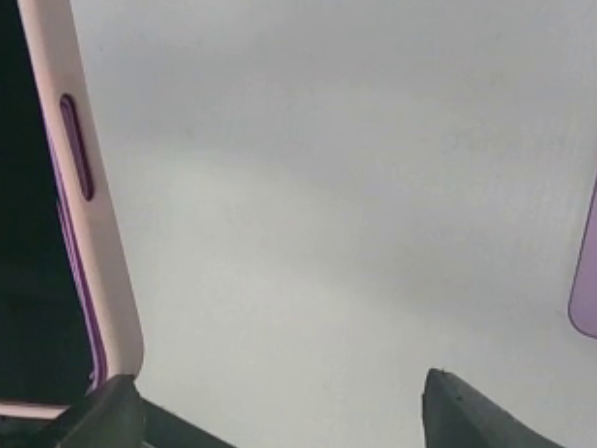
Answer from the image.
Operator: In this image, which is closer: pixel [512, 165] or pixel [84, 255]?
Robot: Pixel [84, 255].
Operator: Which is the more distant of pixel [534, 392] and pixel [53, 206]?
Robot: Pixel [534, 392].
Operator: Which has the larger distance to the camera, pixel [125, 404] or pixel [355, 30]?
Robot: Pixel [355, 30].
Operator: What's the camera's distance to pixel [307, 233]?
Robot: 42.4 centimetres.
